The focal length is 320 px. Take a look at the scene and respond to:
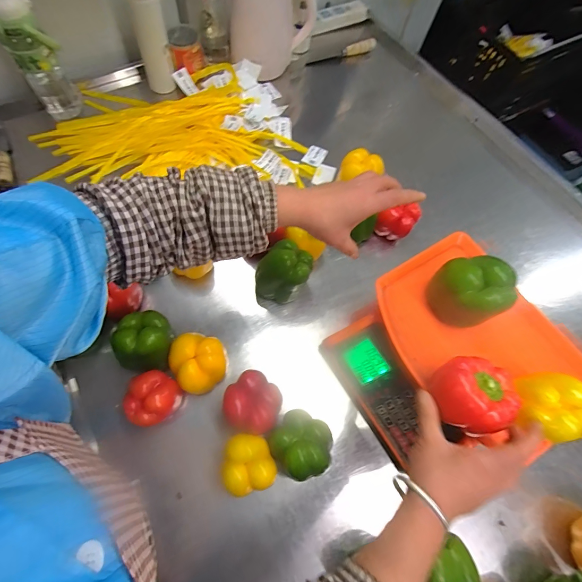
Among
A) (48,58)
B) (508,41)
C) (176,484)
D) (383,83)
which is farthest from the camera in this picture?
(508,41)

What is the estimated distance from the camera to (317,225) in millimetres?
361

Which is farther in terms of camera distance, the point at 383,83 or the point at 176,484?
the point at 383,83

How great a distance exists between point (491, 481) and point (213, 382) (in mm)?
352

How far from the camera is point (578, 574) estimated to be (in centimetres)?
45.8

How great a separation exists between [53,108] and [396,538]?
94.0 centimetres

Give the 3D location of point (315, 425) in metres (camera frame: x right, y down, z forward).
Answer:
(0.029, 0.178, 0.438)

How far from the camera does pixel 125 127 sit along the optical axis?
26.13 inches

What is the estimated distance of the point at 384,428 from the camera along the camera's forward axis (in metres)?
0.501

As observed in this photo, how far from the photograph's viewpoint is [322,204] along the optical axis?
35.6 cm

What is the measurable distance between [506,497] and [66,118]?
1084mm

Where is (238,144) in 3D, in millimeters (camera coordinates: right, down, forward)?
(-119, -323, 684)

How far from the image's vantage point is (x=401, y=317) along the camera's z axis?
0.484 metres

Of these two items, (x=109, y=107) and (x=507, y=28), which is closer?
(x=109, y=107)

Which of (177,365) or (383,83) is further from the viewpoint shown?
(383,83)

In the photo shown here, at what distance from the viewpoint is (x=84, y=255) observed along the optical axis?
0.237m

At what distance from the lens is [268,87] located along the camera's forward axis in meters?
0.781

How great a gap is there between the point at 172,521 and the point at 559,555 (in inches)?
21.80

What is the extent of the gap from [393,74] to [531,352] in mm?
1160

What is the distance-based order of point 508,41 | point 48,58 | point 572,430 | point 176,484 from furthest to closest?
point 508,41 > point 48,58 > point 176,484 > point 572,430

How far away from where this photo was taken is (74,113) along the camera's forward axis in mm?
657

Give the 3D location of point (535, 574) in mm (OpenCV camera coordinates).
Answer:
(339, 397, 491)

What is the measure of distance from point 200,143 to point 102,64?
0.436 meters
